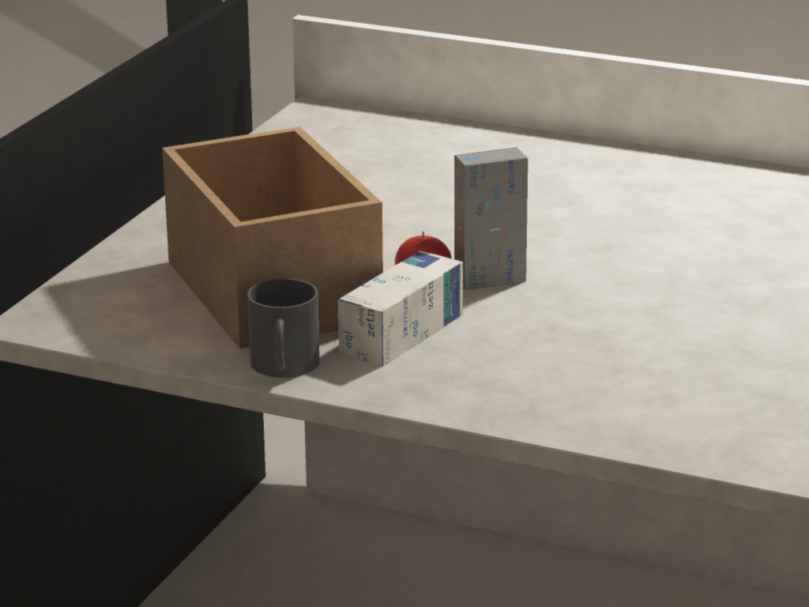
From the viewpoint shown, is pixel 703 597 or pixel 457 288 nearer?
pixel 457 288

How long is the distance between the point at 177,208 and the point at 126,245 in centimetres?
17.4

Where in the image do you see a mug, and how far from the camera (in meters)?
(284, 327), 2.855 meters

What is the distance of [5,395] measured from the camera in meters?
3.304

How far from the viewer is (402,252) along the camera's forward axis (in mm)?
3088

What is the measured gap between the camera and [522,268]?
3.131 m

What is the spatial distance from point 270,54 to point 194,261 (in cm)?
330.5

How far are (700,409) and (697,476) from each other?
166 millimetres

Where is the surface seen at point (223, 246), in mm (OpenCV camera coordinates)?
(-232, -72, 2949)

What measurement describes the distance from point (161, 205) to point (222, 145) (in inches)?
10.63

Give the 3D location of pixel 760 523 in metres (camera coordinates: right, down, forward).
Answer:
(0.585, 0.362, 3.791)

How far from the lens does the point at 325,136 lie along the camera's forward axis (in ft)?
11.971

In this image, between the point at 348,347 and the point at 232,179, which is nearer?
the point at 348,347

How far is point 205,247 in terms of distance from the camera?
3.028 metres

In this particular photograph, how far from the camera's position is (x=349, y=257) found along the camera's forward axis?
297.0 centimetres

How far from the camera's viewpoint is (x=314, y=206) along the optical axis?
3.173 metres

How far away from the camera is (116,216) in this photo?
138.54 inches

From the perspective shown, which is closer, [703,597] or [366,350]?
[366,350]
